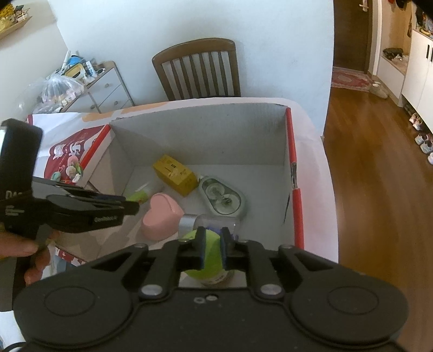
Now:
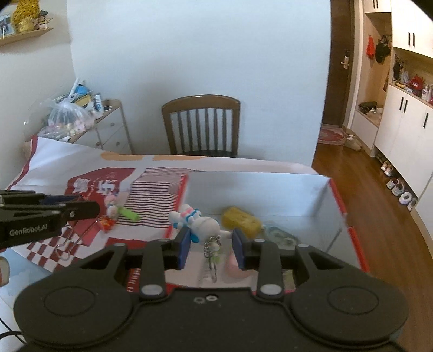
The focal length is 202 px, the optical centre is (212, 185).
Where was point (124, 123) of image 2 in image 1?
[122, 82]
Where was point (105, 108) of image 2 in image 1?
[98, 72]
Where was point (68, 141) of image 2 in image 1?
[60, 111]
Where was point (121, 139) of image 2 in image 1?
[120, 97]
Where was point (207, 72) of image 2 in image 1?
[194, 17]
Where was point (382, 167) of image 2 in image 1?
[410, 119]
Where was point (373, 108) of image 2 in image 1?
[398, 55]
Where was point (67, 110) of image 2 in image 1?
[56, 83]
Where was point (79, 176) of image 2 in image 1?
[59, 143]
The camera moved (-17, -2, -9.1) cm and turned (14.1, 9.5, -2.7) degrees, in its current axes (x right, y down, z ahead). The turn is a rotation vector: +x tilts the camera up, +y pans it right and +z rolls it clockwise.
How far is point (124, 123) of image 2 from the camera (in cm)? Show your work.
Match in image 1: (122, 82)
Lens distortion: too large to triangulate
Depth: about 126.2 cm
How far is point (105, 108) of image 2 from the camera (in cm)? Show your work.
Match in image 1: (98, 72)
Lens distortion: too large to triangulate
Depth: about 107.3 cm
